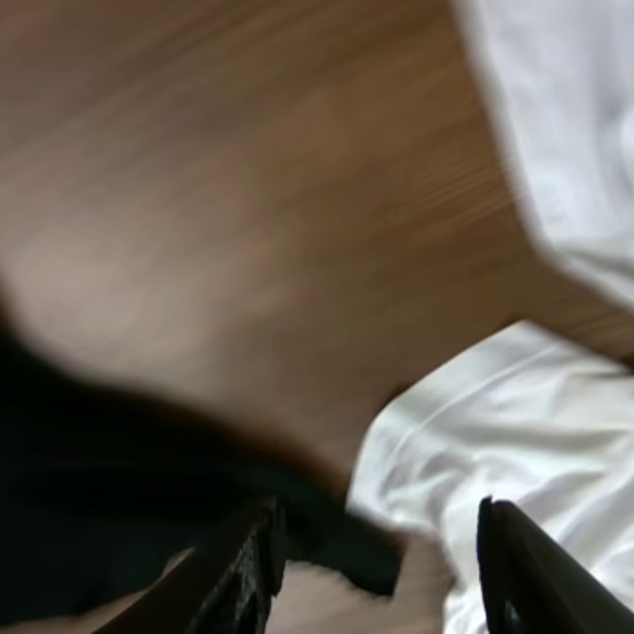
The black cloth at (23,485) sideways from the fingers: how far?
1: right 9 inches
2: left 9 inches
2
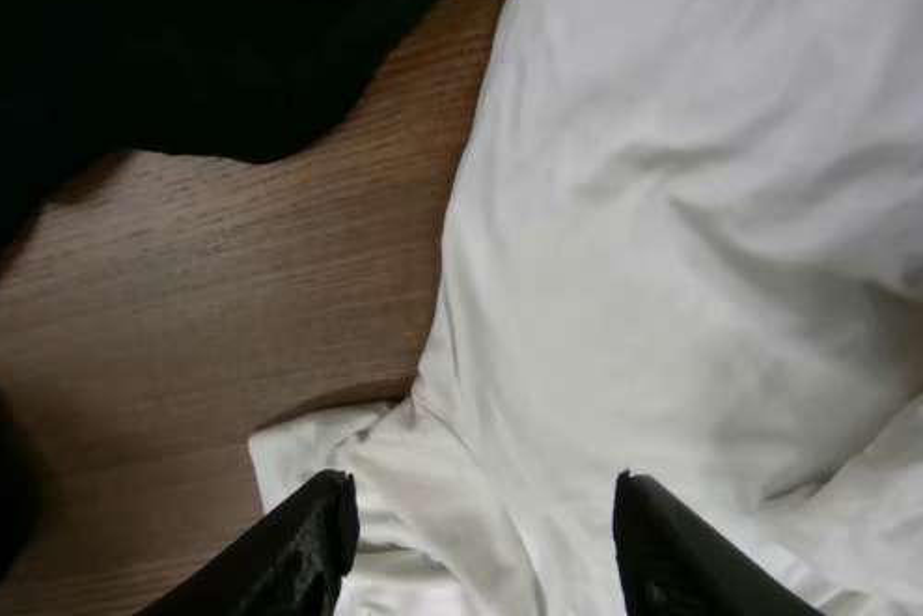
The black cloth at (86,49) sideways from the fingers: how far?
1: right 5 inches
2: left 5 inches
2
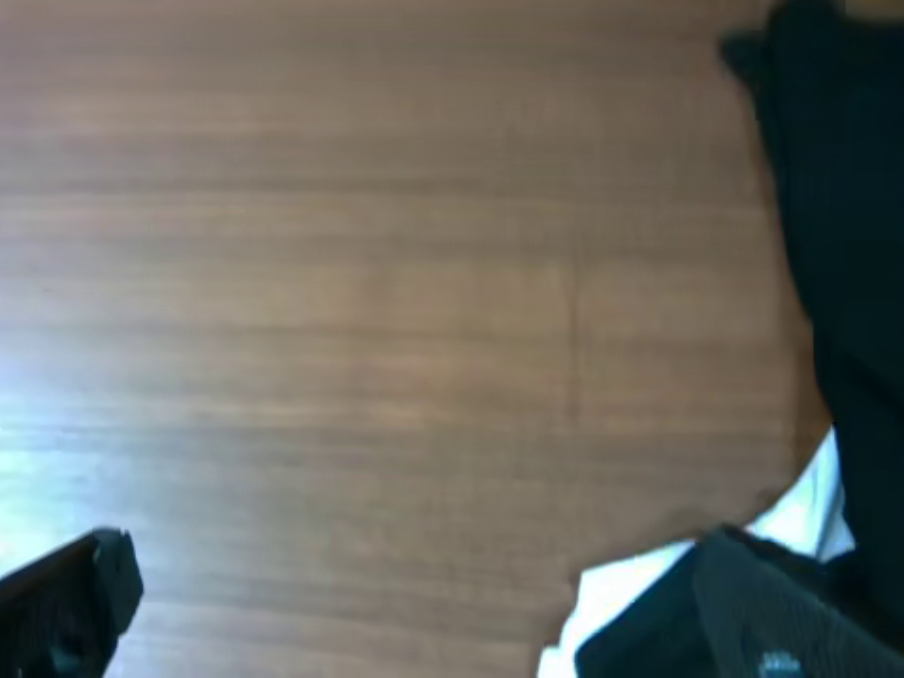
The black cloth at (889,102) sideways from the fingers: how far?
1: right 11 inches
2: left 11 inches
1
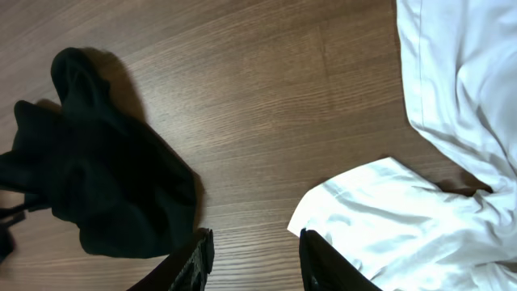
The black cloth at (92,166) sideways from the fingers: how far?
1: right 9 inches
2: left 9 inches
2
